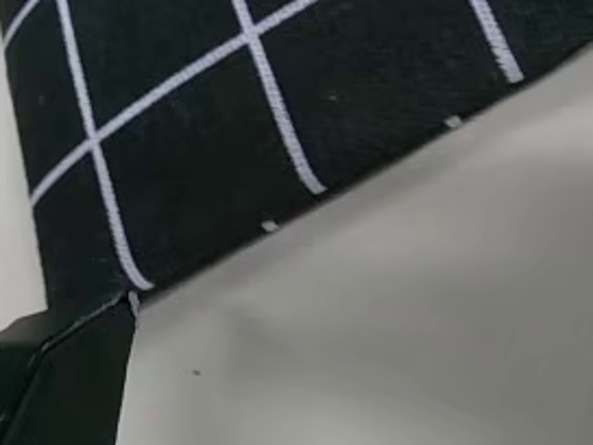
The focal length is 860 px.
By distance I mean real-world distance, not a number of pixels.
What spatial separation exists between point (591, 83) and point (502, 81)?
13 mm

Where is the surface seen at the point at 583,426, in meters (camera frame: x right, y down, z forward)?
(0.036, 0.026, 0.105)

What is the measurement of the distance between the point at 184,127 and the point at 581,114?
6.1 centimetres

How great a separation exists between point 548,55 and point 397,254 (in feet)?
0.113

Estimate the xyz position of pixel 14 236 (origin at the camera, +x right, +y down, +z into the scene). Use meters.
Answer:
(-0.055, 0.003, 0.172)

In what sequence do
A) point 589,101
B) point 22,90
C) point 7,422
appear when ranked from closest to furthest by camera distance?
point 7,422, point 589,101, point 22,90

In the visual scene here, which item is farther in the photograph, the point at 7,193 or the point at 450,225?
the point at 7,193

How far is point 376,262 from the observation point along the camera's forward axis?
127mm

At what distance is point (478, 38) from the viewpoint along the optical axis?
0.117m

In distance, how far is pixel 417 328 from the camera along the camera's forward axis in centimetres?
12.0

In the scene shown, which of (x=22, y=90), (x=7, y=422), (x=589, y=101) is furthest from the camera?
(x=22, y=90)

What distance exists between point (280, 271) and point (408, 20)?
0.042 metres

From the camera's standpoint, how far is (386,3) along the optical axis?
12.4 centimetres

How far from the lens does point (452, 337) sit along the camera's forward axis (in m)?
0.117

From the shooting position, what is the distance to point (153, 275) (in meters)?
0.139

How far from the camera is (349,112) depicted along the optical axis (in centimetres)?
12.5

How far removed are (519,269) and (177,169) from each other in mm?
56

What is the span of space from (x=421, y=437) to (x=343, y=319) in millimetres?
22

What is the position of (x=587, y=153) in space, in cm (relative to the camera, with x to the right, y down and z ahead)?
(3.9, -0.9, 11.5)

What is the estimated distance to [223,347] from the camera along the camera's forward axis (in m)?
0.136

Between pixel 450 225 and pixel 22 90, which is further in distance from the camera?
pixel 22 90

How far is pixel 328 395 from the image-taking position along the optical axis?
0.124 meters
